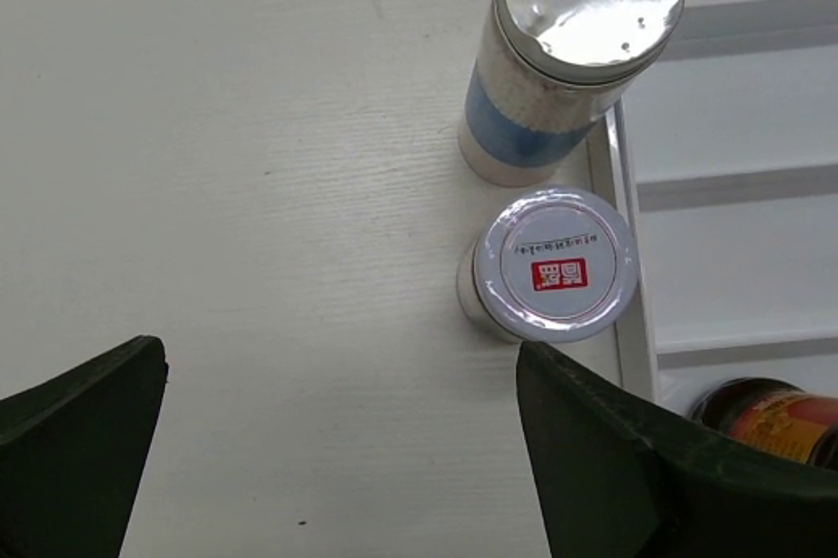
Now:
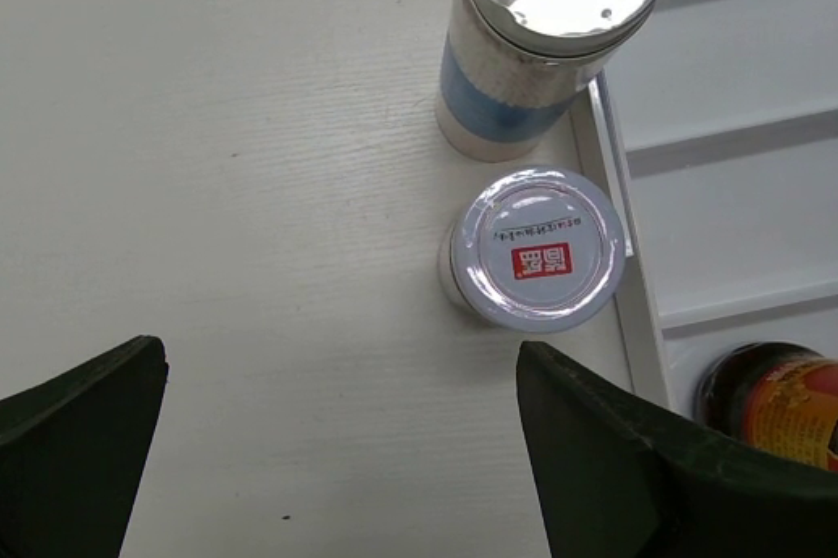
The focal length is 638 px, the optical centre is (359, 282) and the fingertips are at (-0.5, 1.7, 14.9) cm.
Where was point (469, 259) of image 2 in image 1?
[492, 271]
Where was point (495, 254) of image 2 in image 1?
[516, 267]
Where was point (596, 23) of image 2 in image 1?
[615, 55]
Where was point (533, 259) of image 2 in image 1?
[552, 272]
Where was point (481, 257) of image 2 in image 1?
[502, 270]
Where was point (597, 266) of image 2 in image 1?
[611, 281]
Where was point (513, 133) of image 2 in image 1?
[533, 158]
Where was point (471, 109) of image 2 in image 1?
[495, 134]
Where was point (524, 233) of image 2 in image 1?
[544, 248]
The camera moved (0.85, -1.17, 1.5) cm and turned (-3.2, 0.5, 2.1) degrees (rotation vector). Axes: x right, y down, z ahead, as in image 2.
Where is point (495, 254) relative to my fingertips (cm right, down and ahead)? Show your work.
Same point in image 1: (516, 267)
Lens distortion: small
Without the rotation = (516, 267) rotated by (3.2, -0.5, -2.1) degrees = (509, 226)
Disparity in y = 226 - 254 = -28 px
Pixels from centre = 226 - 282 = -56 px
Depth = (focal length * move down - pixels from centre * move ahead) / disparity = (638 * (-1.17) - (-56) * 1.5) / (-28) = (-746.46 - (-84)) / (-28) = -662.46 / (-28) = 23.7 cm
Right of the camera = (x - centre x) * depth / focal length = (495 - 359) * 23.7 / 638 = 5.1 cm
Down from the camera = (y - centre y) * depth / focal length = (254 - 282) * 23.7 / 638 = -1.0 cm
From the fingertips = (right, down, depth) - fingertips = (5.1, -1.0, 23.7) - (-0.5, 1.7, 14.9) = (5.6, -2.7, 8.8) cm
Is that point where the fingertips would close? no
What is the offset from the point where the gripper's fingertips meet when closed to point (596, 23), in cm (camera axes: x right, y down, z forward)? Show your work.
Same point in image 1: (615, 55)
Lens distortion: small
Without the rotation = (615, 55) rotated by (3.2, -0.5, -2.1) degrees = (605, 5)
Disparity in y = 5 - 23 = -18 px
Pixels from centre = 5 - 282 = -277 px
Depth = (focal length * move down - pixels from centre * move ahead) / disparity = (638 * (-1.17) - (-277) * 1.5) / (-18) = (-746.46 - (-415.5)) / (-18) = -330.96 / (-18) = 18.4 cm
Right of the camera = (x - centre x) * depth / focal length = (596 - 359) * 18.4 / 638 = 6.8 cm
Down from the camera = (y - centre y) * depth / focal length = (23 - 282) * 18.4 / 638 = -7.5 cm
From the fingertips = (right, down, depth) - fingertips = (6.8, -7.5, 18.4) - (-0.5, 1.7, 14.9) = (7.3, -9.2, 3.5) cm
Is that point where the fingertips would close? no
